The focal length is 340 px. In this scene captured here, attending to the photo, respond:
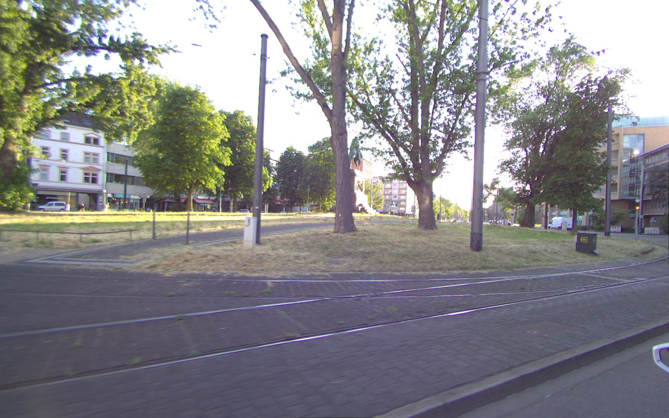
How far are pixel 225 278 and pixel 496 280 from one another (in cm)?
697

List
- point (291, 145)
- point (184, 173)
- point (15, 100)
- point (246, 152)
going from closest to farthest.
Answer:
point (15, 100) < point (184, 173) < point (246, 152) < point (291, 145)

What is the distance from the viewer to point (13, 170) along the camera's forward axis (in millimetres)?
22045

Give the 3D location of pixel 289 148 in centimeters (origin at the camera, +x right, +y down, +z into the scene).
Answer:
(-1055, -1328, 7540)

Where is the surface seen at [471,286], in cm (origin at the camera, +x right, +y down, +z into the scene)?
(327, 175, 832)

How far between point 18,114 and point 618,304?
1162 inches

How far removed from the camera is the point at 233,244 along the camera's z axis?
11.9 meters

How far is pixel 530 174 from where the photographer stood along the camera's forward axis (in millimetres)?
35318

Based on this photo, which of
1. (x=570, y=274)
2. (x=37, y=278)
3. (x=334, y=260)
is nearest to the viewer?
(x=37, y=278)

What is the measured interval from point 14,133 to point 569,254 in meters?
31.9

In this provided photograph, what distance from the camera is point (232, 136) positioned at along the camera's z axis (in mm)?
48630

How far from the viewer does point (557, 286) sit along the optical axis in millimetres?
8670

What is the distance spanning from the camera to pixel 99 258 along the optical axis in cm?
883

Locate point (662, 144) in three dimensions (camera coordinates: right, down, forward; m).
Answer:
(70.00, -13.95, 73.75)

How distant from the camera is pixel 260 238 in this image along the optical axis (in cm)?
1416

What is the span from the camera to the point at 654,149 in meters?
74.3

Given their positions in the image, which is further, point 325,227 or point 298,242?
point 325,227

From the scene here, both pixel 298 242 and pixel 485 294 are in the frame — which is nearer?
pixel 485 294

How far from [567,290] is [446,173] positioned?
1270cm

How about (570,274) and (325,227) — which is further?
(325,227)

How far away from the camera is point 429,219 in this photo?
1863 cm

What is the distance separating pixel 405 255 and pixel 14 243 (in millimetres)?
11921

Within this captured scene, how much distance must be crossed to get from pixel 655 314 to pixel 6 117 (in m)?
30.3
